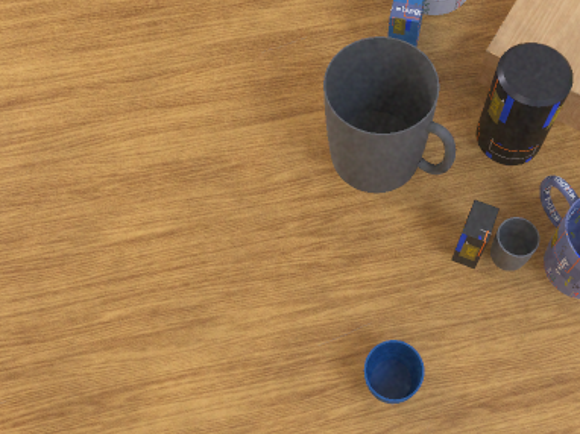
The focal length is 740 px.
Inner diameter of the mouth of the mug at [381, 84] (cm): 9.4 centimetres
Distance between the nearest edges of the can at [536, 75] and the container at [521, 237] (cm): 7.1 centimetres
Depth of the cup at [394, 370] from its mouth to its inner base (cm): 4.5 centimetres
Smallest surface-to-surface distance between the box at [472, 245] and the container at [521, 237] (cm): 0.6 centimetres
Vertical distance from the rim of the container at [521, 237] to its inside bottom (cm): 4.0 centimetres
